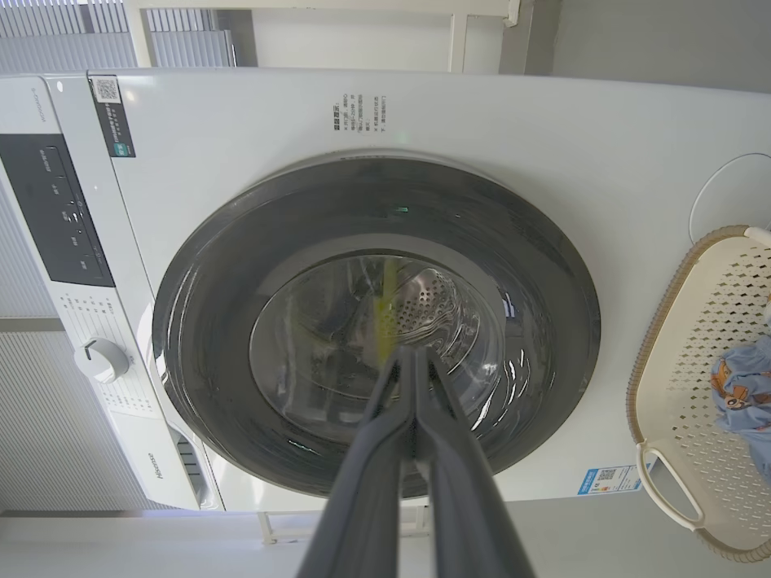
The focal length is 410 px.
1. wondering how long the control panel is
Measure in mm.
~147 mm.
